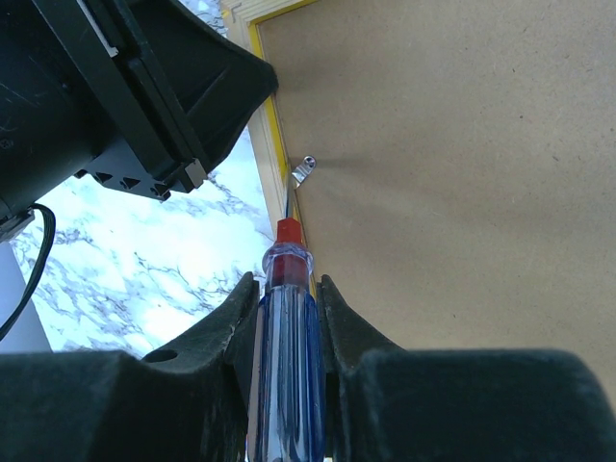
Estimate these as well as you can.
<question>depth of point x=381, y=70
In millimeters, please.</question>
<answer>176 millimetres.</answer>
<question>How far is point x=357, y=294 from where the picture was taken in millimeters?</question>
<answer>230 millimetres.</answer>
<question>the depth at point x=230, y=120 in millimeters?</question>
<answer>174 millimetres.</answer>
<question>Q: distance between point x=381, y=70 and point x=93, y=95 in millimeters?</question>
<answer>123 millimetres.</answer>
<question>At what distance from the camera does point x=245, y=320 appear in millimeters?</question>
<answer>95 millimetres.</answer>
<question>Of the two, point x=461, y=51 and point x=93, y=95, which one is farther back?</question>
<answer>Point x=461, y=51.</answer>
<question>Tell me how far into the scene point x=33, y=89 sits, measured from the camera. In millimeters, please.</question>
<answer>103 millimetres.</answer>
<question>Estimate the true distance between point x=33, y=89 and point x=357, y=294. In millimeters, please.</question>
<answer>181 millimetres.</answer>
